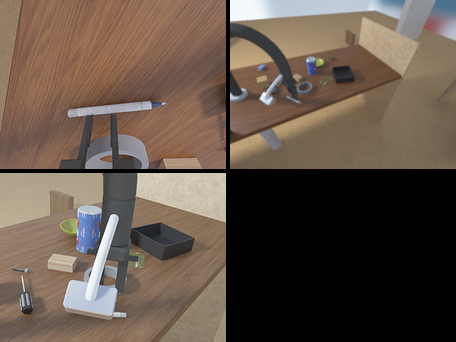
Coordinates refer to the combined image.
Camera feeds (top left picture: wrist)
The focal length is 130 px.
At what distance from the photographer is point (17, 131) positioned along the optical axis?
181mm

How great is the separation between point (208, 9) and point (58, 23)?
12.0 cm

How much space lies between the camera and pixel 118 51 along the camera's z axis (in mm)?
119

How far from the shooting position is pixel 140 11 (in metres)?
0.102

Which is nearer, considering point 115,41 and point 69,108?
point 115,41

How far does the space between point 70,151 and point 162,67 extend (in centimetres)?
19.5

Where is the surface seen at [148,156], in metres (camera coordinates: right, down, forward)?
(0.063, 0.129, 0.231)

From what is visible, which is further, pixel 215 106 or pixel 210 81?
pixel 215 106

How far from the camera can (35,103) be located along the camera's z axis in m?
0.153

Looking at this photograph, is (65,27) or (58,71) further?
(58,71)

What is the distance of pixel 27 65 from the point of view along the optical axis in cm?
12.4

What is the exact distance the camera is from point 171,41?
0.116 metres

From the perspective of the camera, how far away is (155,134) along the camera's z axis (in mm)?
194

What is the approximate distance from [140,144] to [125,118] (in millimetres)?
56

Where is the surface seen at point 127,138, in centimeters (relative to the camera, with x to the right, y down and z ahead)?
(2.2, 7.8, 18.9)

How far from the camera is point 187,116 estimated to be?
6.80 inches

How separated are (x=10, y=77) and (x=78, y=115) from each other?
0.259ft

